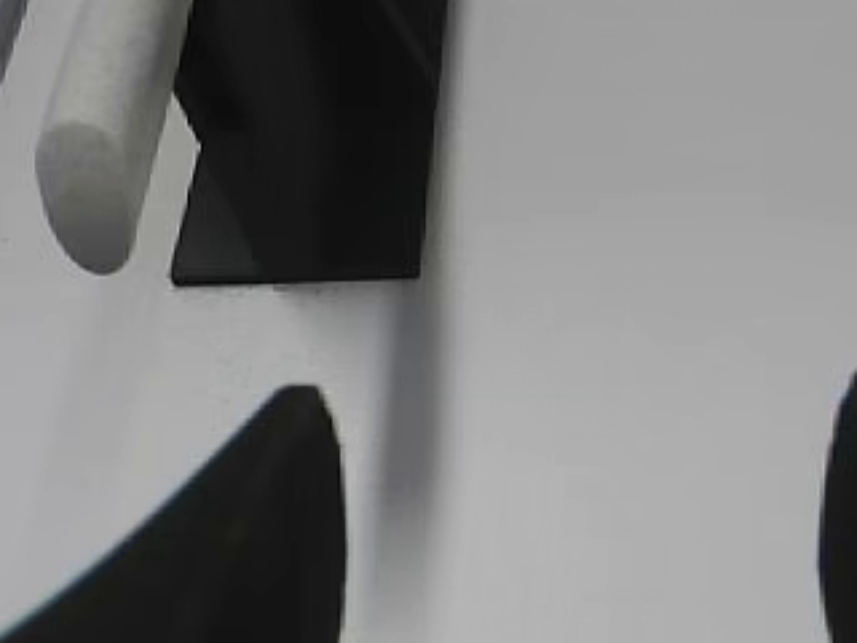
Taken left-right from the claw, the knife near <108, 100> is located 4 inches to the left.
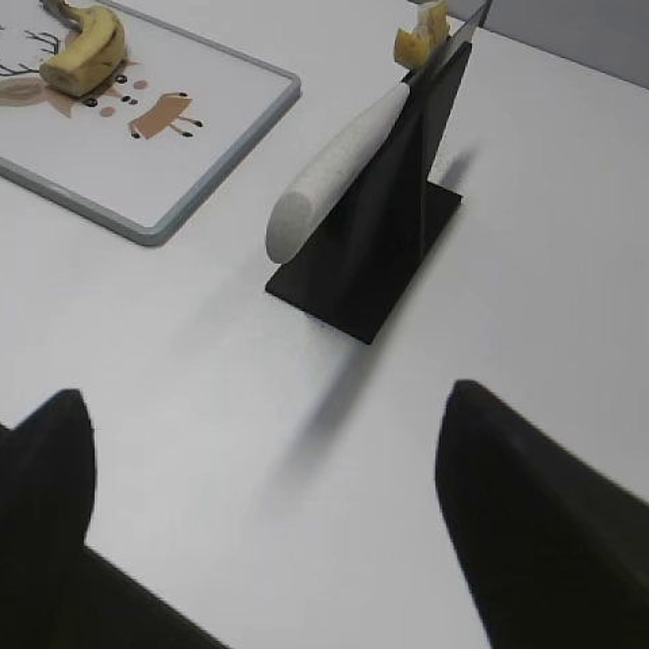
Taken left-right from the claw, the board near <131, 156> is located 4 inches to the left.
